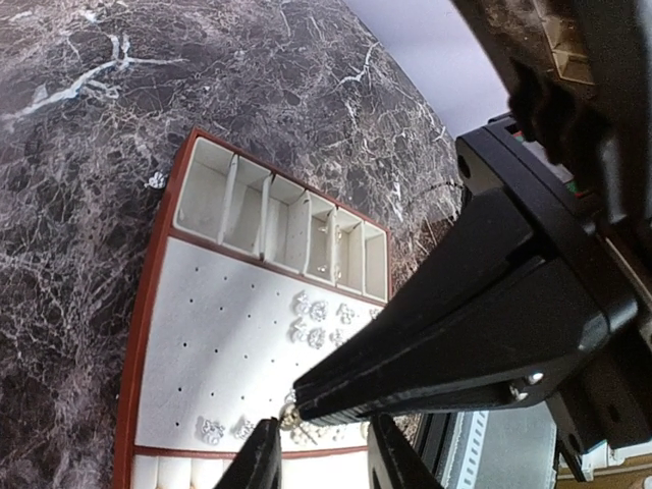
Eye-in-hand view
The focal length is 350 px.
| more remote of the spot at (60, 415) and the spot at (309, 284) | The spot at (309, 284) |
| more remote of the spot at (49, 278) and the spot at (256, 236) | The spot at (256, 236) |
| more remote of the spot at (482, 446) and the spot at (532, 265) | The spot at (482, 446) |
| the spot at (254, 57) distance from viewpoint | 252 millimeters |
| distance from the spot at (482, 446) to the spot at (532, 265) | 336 millimeters |
